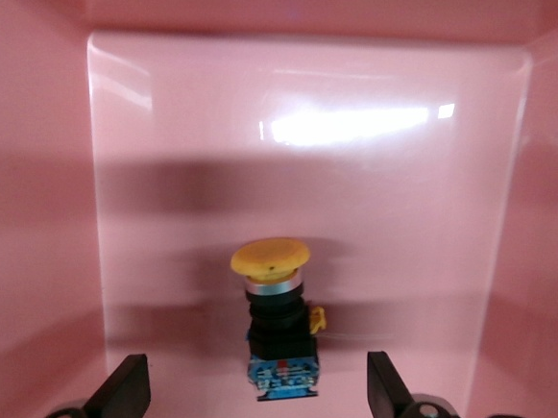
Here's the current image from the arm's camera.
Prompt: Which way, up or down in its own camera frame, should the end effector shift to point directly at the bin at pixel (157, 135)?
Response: Up.

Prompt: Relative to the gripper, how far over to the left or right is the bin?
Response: Left 2.2 in.

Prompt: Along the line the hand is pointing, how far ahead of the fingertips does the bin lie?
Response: 1.7 in.

